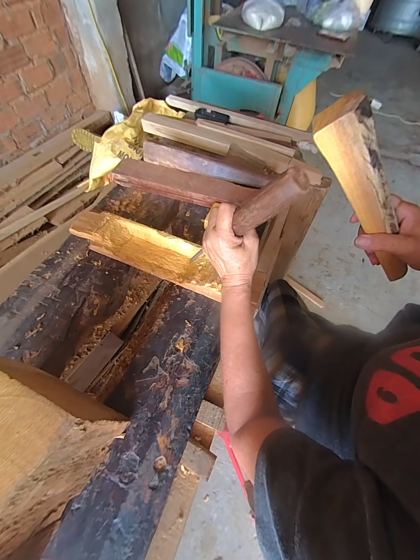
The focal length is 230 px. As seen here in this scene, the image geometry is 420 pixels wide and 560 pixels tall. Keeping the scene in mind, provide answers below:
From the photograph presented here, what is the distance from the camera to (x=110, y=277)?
452 millimetres

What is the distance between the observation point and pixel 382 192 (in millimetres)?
253

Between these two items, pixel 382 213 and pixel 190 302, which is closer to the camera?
pixel 382 213

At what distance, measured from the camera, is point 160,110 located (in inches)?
54.79

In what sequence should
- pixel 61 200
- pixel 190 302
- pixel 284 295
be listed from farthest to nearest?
pixel 61 200
pixel 284 295
pixel 190 302

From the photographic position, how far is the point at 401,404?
169 millimetres

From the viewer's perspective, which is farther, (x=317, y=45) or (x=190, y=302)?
(x=317, y=45)

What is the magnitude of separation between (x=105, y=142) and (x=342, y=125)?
1215 millimetres

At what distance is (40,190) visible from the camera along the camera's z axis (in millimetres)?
1180

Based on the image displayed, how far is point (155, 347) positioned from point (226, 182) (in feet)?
1.38

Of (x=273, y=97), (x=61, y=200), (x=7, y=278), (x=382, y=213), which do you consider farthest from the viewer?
(x=273, y=97)

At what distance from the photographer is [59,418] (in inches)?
8.09

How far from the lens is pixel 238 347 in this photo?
1.012 ft

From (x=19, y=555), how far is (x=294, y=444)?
27.7 centimetres

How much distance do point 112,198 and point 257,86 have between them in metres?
1.53

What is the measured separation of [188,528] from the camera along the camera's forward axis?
76.4 cm

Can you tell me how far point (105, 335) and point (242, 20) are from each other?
1724 millimetres

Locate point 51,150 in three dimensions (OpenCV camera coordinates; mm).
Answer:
(-862, -707, 1242)

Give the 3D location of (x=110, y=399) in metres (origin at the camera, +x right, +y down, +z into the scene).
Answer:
(-0.150, 0.180, 0.344)

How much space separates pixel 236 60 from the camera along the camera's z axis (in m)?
1.50

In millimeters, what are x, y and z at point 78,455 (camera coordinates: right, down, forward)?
(-142, 190, 246)

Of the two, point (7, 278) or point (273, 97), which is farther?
point (273, 97)

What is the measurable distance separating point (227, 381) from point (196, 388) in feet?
0.27
